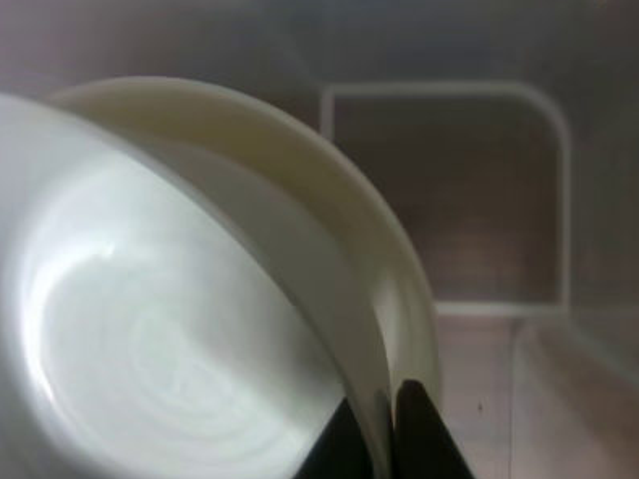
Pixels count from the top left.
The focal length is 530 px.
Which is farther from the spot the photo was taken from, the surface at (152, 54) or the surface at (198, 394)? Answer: Of the pair the surface at (152, 54) and the surface at (198, 394), the one farther out is the surface at (152, 54).
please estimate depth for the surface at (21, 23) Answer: The surface at (21, 23) is at a depth of 18.9cm.
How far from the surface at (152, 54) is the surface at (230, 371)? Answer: distance from the surface at (230, 371) to the surface at (152, 54) is roughly 11.4cm
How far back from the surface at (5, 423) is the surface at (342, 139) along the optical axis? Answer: Taking the surface at (5, 423) as the reference, the surface at (342, 139) is farther away by 3.6cm.
